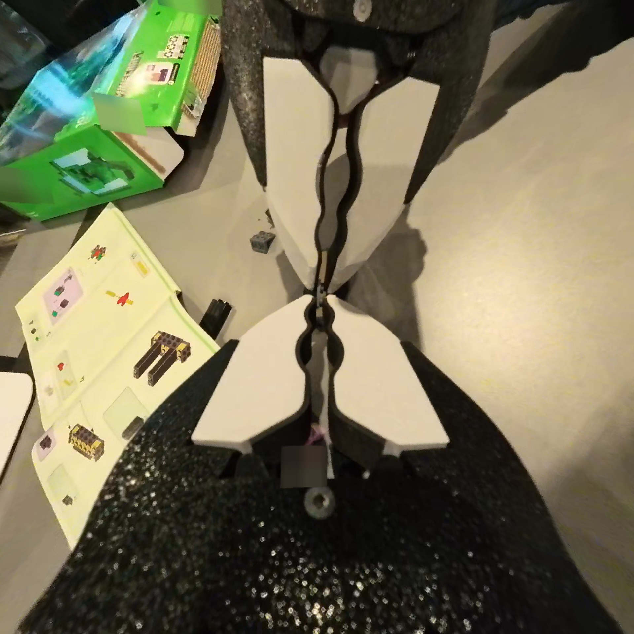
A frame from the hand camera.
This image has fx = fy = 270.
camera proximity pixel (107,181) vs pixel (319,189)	Pixel (319,189).
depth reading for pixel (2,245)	207.2 centimeters.
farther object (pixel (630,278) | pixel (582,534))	Pixel (630,278).
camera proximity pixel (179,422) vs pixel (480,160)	Pixel (179,422).
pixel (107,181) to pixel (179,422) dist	36.3 centimeters.
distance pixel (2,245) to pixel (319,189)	317.6 centimeters.
